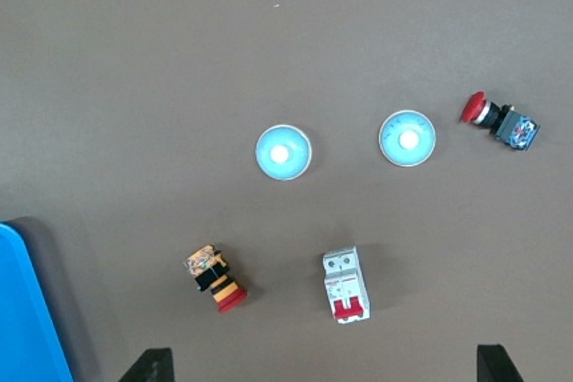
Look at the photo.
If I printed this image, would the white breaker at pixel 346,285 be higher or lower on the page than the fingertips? Higher
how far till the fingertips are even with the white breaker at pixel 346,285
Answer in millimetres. Approx. 374 mm
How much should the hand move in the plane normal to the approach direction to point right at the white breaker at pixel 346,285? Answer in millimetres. 1 mm right, then 109 mm down
